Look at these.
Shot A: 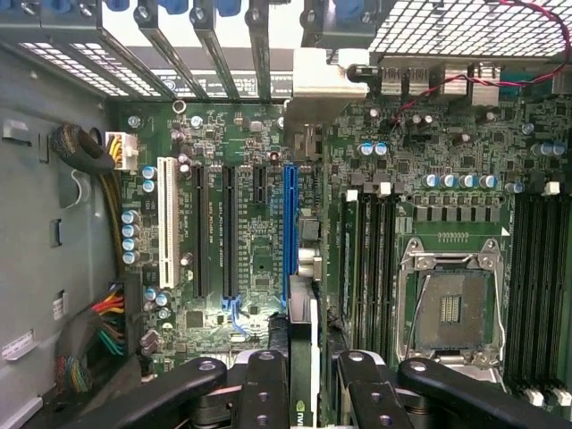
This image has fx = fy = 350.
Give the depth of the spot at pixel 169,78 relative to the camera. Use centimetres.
19.1

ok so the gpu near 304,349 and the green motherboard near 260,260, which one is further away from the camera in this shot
green motherboard

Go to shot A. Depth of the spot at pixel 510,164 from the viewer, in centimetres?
24.3

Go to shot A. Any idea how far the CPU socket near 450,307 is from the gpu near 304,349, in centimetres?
16.8

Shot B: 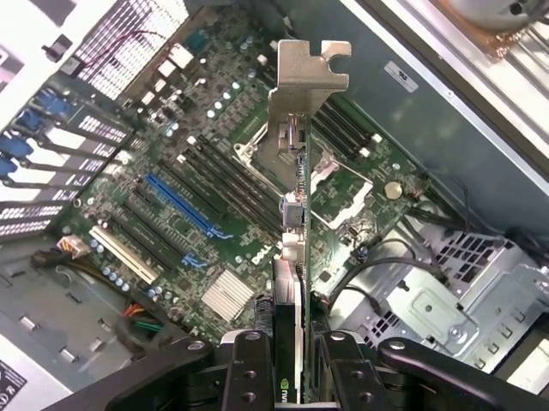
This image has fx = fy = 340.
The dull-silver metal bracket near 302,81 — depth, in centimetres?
11.6

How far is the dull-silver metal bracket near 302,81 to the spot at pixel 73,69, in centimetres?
20.0

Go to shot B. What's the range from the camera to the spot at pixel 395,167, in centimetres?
37.8

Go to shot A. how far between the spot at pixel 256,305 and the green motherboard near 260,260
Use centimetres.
3.2

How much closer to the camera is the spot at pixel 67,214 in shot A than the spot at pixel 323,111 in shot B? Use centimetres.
18.1

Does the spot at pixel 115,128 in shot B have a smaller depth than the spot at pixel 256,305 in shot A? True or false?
False.

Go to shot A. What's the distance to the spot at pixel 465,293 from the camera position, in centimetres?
24.9

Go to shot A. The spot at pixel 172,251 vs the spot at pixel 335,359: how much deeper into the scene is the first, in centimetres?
12.2

